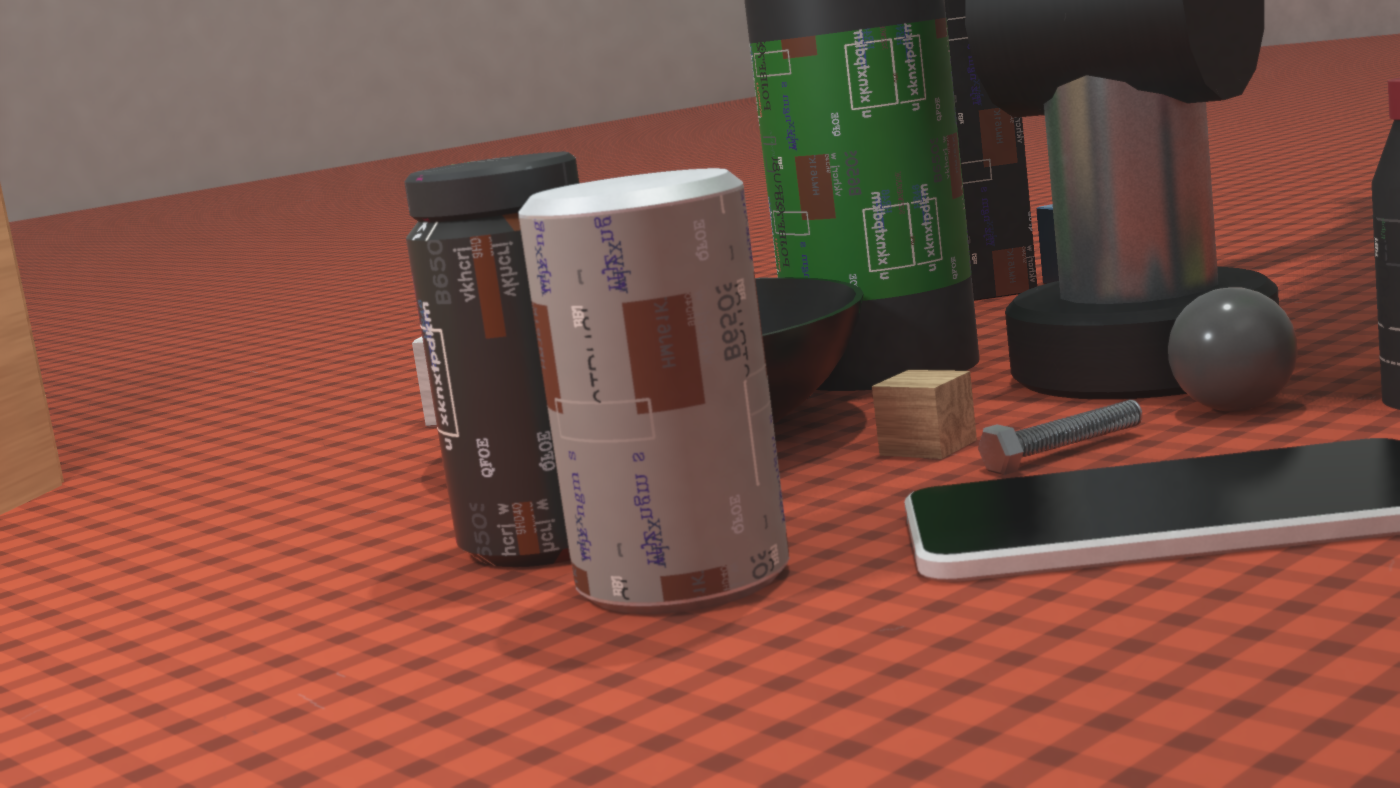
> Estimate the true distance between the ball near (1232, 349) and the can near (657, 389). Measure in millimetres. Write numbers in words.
Two hundred forty-three millimetres
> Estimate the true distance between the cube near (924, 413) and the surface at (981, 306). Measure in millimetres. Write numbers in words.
Three hundred twelve millimetres
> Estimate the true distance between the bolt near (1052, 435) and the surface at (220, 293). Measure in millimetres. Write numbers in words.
One thousand twenty-one millimetres
